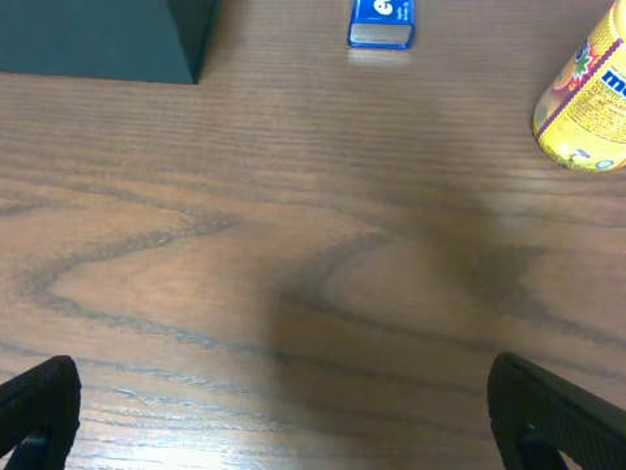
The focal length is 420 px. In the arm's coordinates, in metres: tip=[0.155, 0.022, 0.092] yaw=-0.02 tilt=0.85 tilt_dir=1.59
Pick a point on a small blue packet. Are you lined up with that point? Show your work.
Small blue packet: at (381, 28)
Going straight down, the gripper lands at: (290, 406)
Error right in the image ≈ 0.056 m
Error up in the image ≈ 0.207 m
Image right, in the arm's axes = (cos(yaw), sin(yaw)) = (cos(-0.02), sin(-0.02)) = (1.000, -0.020)
Image up, in the arm's axes = (-sin(yaw), cos(yaw)) = (0.020, 1.000)
Move = error right × image right + error up × image up = 0.056 × (1.000, -0.020) + 0.207 × (0.020, 1.000) = (0.060, 0.206) m
New position = tip + move = (0.155, 0.022) + (0.060, 0.206) = (0.215, 0.228) m
Distance to move = √(0.060² + 0.206²) = 0.215 m
Lined up (within 0.02 m)? 0.215 ≥ 0.02, so no
